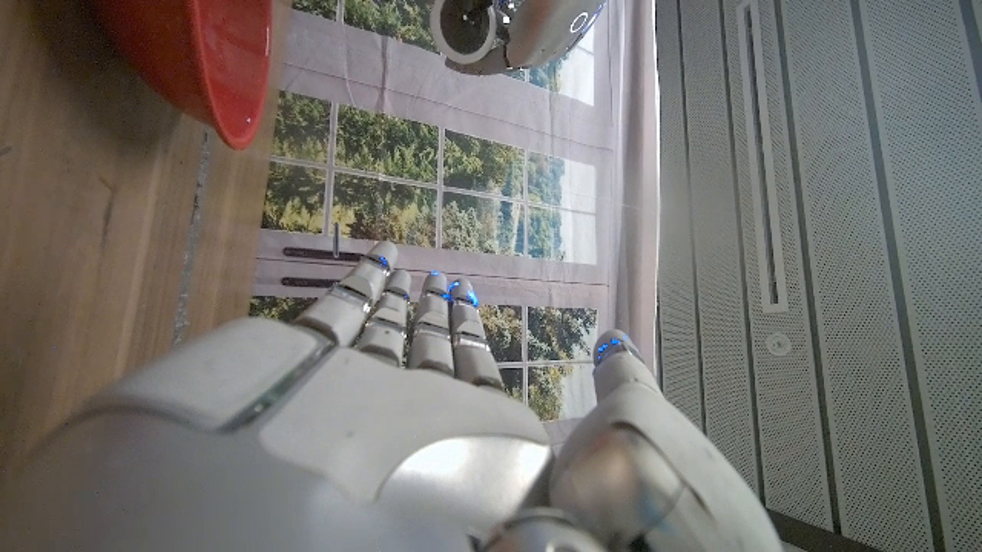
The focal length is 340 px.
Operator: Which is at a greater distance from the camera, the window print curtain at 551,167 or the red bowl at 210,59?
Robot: window print curtain
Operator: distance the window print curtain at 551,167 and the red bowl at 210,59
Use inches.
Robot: 26.2
